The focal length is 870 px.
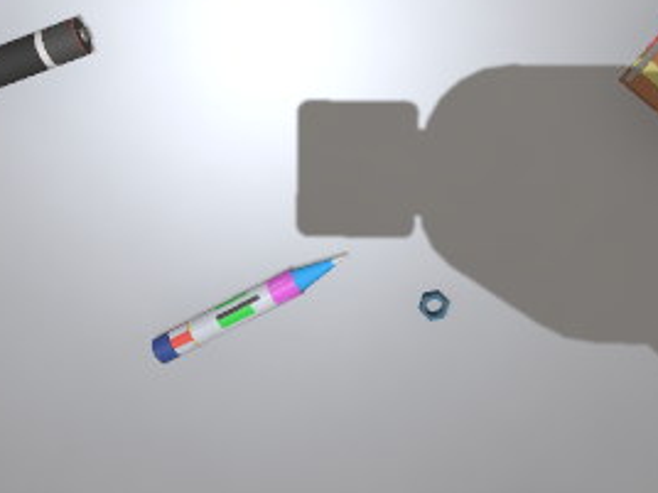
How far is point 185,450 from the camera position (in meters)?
0.472

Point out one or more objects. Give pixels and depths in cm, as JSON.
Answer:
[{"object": "battery", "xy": [20, 60], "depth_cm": 39.4}, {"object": "nut", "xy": [433, 295], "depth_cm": 43.4}, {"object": "marker", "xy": [239, 310], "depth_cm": 43.2}]

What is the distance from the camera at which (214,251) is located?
17.24 inches

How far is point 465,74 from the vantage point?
40.7 centimetres

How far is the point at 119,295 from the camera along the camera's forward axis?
447 millimetres

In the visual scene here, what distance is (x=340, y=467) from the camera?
0.472 m

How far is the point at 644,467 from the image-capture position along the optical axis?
1.527ft
